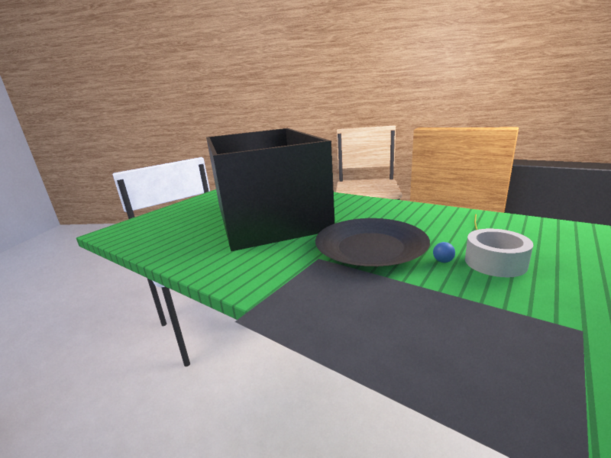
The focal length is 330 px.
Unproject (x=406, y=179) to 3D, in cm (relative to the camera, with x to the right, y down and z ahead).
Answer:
(88.0, -43.5, 283.4)

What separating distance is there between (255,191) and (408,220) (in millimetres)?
401

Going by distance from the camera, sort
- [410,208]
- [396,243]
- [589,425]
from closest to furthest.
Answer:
[589,425], [396,243], [410,208]

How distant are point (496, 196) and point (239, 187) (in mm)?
1522

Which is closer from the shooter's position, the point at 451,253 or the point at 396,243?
the point at 451,253

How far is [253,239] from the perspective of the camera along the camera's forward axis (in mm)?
757

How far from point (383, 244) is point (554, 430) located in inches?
17.02

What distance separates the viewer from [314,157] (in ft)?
2.402

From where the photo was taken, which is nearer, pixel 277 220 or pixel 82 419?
pixel 277 220

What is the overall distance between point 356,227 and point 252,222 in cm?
25.0

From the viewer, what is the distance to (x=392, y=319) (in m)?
0.491

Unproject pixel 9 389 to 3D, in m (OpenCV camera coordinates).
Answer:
(-1.322, 0.718, 1.455)

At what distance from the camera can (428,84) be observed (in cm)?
252.4

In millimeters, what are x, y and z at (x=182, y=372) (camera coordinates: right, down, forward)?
(-556, 649, 1469)

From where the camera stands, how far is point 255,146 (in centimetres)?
104.7

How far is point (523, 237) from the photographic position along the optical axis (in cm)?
60.2

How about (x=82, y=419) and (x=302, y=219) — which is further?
(x=82, y=419)

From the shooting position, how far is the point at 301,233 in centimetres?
79.0

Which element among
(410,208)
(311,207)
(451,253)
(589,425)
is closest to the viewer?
(589,425)

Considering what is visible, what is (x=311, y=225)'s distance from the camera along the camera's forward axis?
0.790 meters

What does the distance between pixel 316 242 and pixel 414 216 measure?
0.311 metres

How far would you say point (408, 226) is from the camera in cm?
75.5

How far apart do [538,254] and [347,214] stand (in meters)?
0.445
